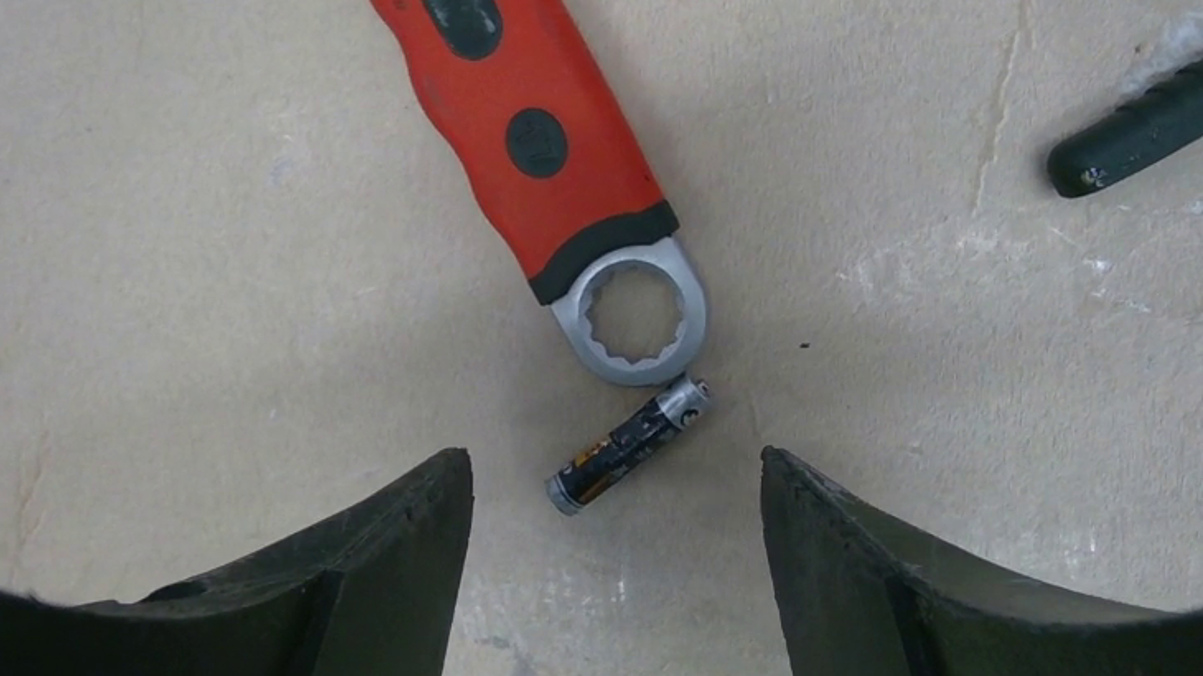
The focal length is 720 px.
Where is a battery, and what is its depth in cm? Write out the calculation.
Location: (664, 416)
Opposite edges: (554, 501), (706, 385)
Size in the image = sqrt((706 - 554)^2 + (501 - 385)^2) = 191 px
Real size: about 4.3 cm
Distance = focal length * real size / size in the image = 720 * 4.3 / 191 = 16.2 cm
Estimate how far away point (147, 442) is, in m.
0.19
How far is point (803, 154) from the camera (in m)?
0.15
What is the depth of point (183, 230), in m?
0.18
